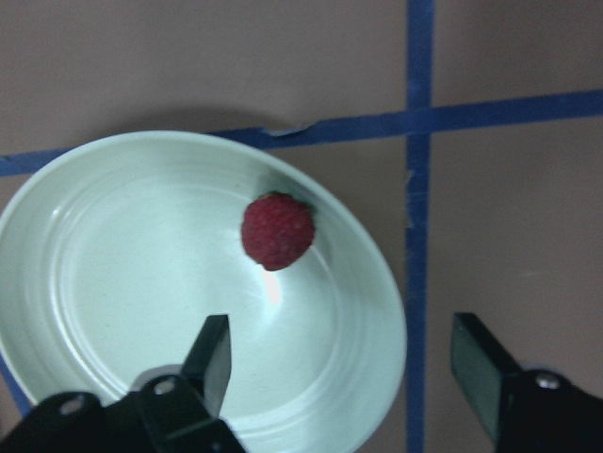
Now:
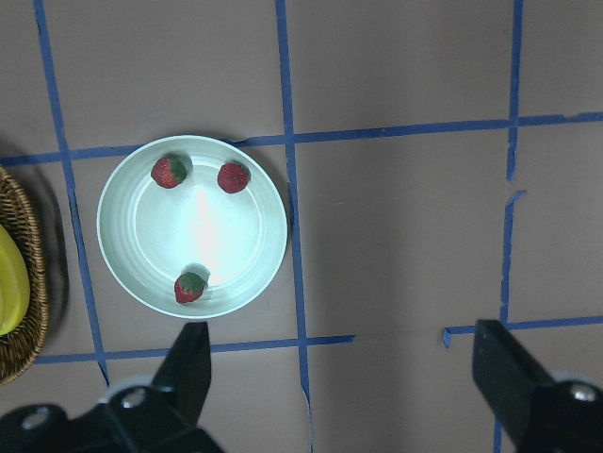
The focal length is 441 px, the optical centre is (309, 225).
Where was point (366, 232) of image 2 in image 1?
[586, 333]
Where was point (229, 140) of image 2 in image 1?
[262, 131]
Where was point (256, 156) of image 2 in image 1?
[330, 170]
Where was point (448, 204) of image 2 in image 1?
out of view
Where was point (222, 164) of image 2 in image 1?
[253, 196]
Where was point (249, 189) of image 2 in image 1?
[315, 248]
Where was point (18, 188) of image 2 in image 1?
out of view
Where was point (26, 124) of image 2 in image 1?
out of view
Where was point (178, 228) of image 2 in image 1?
[168, 320]
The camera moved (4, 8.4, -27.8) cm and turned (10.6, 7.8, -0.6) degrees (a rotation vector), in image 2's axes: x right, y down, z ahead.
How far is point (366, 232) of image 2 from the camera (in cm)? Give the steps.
Match in image 1: (586, 333)
Lens distortion: small
Without the rotation = (586, 333) rotated by (-10.6, -7.8, 0.6) degrees = (521, 416)
Disparity in y = 416 − 232 = 184 px
Pixels from centre = 416 − 225 = 191 px
Depth = (focal length × move down − pixels from centre × move ahead) ÷ disparity = (441 × 8.4 − 191 × (-27.8)) ÷ 184 = (3704.4 − (-5309.8)) ÷ 184 = 9014.2 ÷ 184 = 49.0 cm
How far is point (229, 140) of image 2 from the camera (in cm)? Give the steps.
Match in image 1: (262, 131)
Lens distortion: small
Without the rotation = (262, 131) rotated by (-10.6, -7.8, 0.6) degrees = (202, 212)
Disparity in y = 212 − 140 = 72 px
Pixels from centre = 212 − 225 = -13 px
Depth = (focal length × move down − pixels from centre × move ahead) ÷ disparity = (441 × 8.4 − (-13) × (-27.8)) ÷ 72 = (3704.4 − 361.4) ÷ 72 = 3343 ÷ 72 = 46.4 cm
